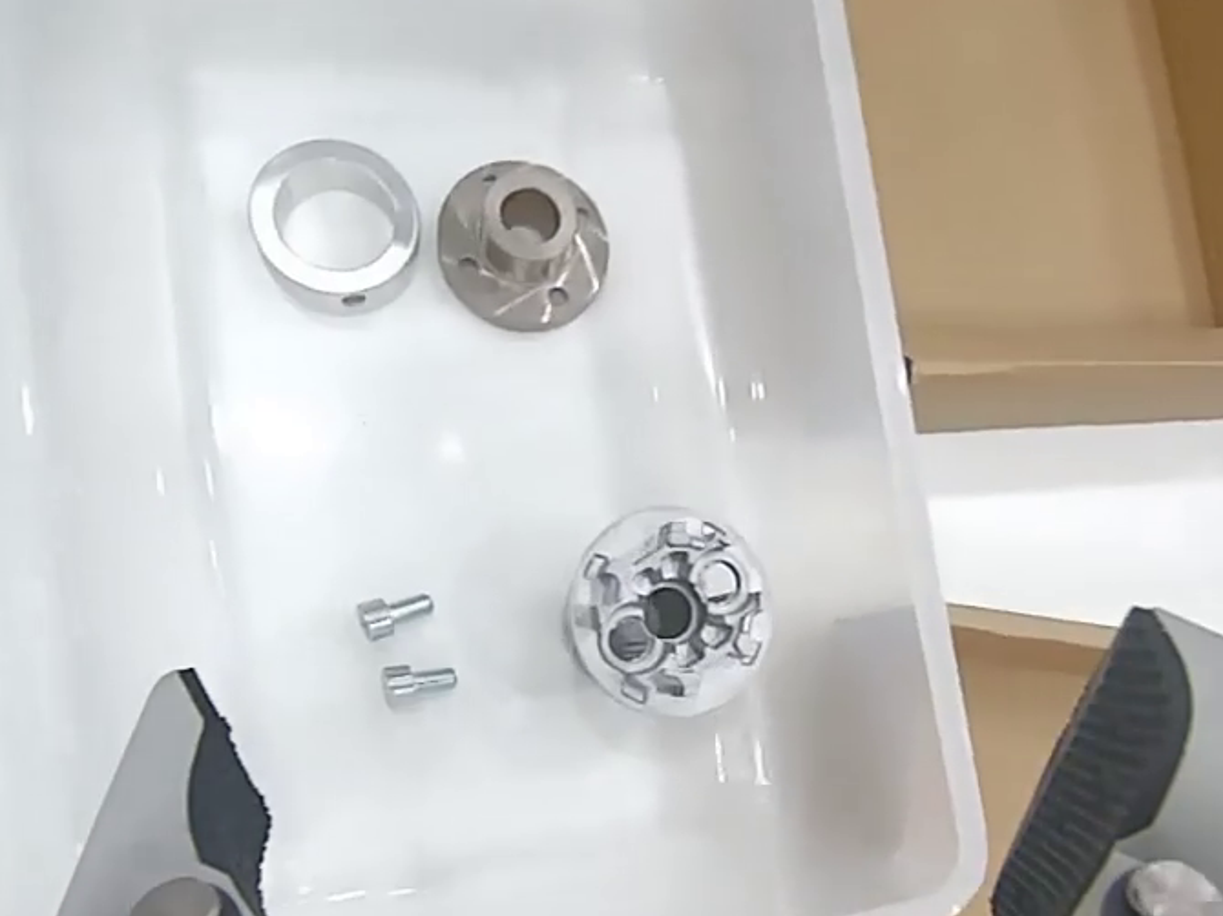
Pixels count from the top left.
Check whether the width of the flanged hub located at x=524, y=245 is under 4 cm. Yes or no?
No.
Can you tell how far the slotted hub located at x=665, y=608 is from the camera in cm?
24.9 cm, roughly.
